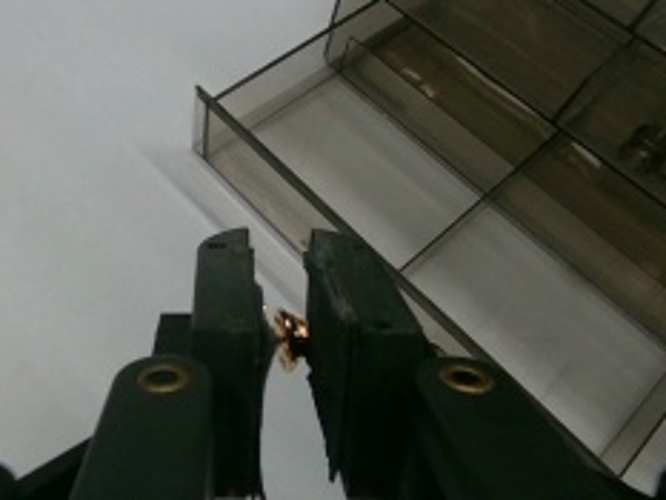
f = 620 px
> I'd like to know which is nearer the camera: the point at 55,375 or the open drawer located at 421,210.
point at 55,375
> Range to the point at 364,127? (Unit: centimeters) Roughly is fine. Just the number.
23
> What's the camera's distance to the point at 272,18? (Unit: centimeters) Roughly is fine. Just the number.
25
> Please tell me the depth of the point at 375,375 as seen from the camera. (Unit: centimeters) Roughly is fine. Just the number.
8
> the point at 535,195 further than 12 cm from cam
Yes
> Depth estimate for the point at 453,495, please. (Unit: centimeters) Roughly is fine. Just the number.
6
